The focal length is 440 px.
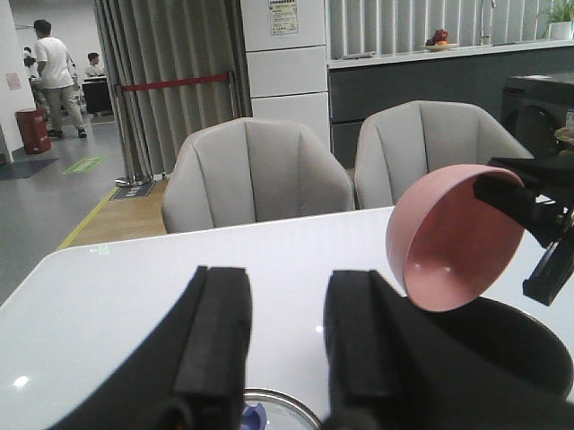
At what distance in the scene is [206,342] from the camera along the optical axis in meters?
0.085

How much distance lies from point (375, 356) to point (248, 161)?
1.145 m

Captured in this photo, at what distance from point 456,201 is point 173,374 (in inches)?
14.42

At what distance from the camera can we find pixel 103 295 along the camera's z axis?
2.311 ft

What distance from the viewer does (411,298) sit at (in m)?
0.367

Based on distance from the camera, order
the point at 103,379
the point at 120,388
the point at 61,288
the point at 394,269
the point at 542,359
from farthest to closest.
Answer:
the point at 61,288 → the point at 103,379 → the point at 542,359 → the point at 394,269 → the point at 120,388

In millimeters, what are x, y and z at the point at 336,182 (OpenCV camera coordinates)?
(127, -33, 1134)

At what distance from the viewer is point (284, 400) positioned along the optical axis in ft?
1.484

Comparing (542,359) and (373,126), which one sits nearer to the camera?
(542,359)

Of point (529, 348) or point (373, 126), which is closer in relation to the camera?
point (529, 348)

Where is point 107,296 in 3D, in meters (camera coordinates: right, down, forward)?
(-0.285, 0.161, 0.698)

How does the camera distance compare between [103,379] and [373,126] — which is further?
[373,126]

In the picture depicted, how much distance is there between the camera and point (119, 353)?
56.5 cm

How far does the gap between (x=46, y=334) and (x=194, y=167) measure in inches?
23.47

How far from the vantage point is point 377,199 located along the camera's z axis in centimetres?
117.1

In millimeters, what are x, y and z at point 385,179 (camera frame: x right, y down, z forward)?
(267, -42, 1207)

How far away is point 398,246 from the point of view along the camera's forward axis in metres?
0.343

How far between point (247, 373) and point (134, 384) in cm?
46.6

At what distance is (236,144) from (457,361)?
115.2 centimetres

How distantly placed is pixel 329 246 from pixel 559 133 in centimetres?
147.8

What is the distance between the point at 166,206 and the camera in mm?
1070

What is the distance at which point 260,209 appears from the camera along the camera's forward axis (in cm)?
122.5

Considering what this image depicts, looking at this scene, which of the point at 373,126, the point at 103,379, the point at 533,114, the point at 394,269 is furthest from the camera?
the point at 533,114
